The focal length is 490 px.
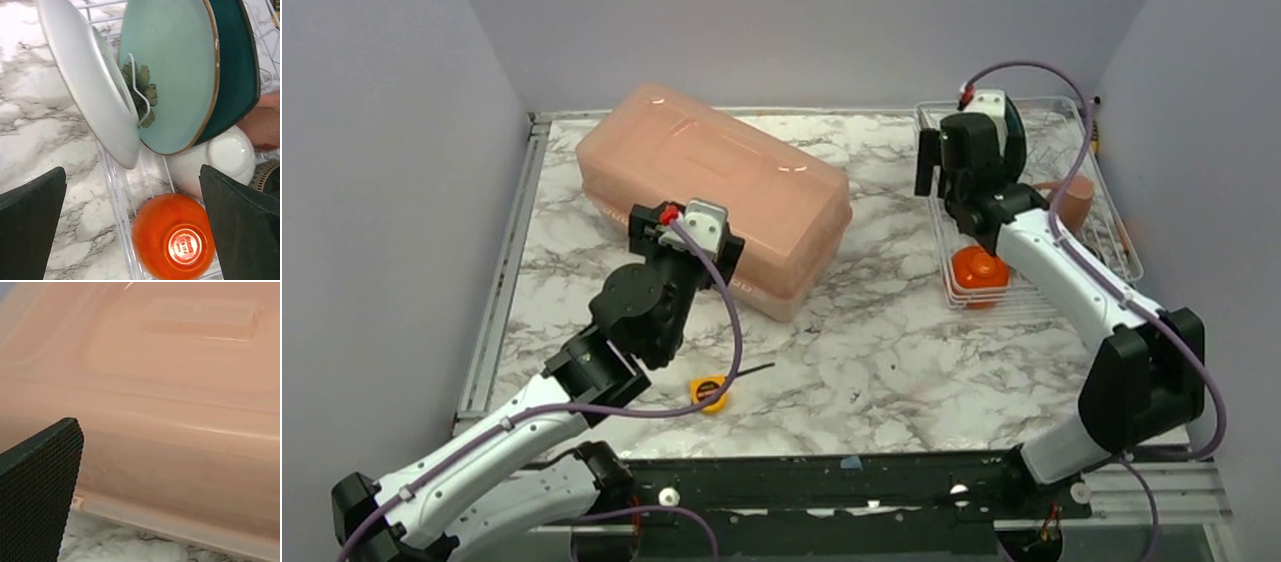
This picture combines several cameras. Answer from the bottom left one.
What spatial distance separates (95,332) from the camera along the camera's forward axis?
368mm

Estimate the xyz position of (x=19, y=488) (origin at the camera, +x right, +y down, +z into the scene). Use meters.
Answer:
(-0.025, 0.014, 0.114)

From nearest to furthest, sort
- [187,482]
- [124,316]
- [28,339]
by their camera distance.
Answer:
[187,482] < [124,316] < [28,339]

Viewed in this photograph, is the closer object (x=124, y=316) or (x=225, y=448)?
(x=225, y=448)

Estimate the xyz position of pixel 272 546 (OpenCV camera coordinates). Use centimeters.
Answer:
(8.7, 8.2, 32.3)

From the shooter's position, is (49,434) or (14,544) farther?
(49,434)

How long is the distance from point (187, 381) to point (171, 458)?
0.157 feet

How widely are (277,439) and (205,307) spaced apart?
0.121 metres

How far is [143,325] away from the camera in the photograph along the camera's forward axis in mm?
352

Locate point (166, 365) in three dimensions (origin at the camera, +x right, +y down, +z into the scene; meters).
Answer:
(0.018, -0.037, 0.321)

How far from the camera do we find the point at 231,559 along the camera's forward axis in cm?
44.8

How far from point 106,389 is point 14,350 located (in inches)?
4.01

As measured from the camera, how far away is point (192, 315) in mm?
332

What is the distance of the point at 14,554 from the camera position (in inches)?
4.43

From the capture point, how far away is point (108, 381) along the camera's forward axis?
33.3cm

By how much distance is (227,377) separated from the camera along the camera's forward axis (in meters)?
0.293

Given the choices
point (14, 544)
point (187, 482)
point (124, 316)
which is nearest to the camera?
point (14, 544)

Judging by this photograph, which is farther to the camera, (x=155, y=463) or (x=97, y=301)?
(x=97, y=301)

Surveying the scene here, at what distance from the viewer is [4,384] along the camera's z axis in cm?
37.5

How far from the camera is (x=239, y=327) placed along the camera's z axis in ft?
1.009

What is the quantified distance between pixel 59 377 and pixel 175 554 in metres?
0.214

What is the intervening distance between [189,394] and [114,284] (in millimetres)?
141

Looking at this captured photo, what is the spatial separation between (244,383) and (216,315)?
0.062m
